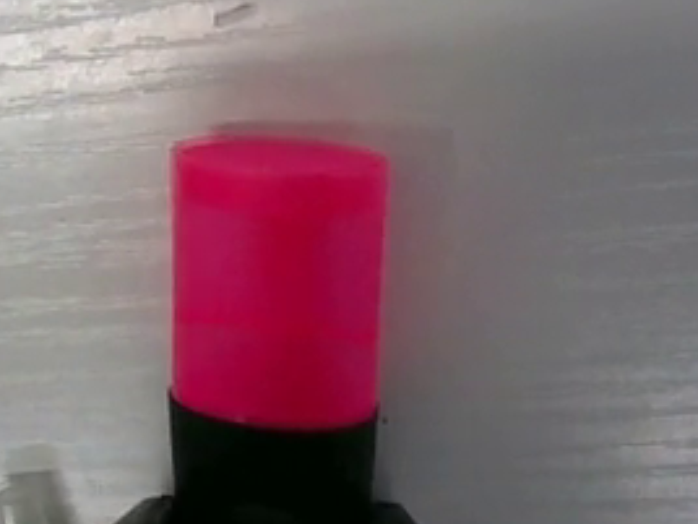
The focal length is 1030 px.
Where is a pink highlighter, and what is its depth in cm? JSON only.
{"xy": [277, 220], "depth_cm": 11.4}
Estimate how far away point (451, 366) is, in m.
0.139
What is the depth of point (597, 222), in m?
0.129
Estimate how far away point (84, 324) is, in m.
0.140
